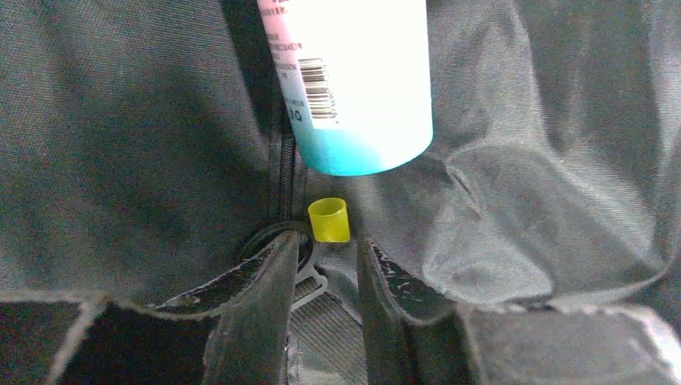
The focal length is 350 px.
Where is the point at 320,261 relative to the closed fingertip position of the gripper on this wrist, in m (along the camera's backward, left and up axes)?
(0.000, 0.002, -0.011)

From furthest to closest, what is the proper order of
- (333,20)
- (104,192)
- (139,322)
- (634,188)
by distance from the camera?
(634,188), (104,192), (333,20), (139,322)

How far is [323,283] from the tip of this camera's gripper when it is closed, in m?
0.023

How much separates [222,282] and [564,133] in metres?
0.141

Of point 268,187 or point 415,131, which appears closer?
point 415,131

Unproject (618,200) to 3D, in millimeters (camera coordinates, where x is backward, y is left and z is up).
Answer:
(-156, -127, -3)

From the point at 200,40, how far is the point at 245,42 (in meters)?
0.013

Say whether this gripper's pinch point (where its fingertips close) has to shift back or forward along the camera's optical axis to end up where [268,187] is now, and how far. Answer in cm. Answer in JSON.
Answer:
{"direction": "back", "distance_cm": 2.1}

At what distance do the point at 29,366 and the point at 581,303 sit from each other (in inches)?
9.20

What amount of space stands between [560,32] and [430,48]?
0.051 meters

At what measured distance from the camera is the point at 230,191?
0.123 metres

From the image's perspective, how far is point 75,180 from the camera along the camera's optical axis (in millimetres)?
101

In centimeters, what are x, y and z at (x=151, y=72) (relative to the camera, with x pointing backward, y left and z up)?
(-9.5, 5.2, 3.4)

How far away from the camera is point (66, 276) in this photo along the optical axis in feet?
0.370

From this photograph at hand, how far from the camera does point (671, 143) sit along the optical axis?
145 mm

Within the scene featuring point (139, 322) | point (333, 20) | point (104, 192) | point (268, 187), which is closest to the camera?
point (139, 322)

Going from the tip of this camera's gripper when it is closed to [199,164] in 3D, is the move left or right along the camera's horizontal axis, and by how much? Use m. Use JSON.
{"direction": "left", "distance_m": 0.040}

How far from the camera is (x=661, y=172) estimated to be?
0.150 m

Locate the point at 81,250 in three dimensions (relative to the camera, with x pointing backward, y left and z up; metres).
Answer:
(-0.111, 0.084, -0.018)

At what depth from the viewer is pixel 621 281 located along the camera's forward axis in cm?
17.9

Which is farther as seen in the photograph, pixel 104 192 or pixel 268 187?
pixel 268 187

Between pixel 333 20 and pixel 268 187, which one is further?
pixel 268 187

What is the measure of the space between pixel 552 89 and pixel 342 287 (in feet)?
0.390

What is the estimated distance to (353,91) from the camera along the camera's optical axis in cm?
9.0

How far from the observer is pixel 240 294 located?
7.9cm

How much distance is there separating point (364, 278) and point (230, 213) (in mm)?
61

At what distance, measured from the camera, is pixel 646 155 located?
0.148 m
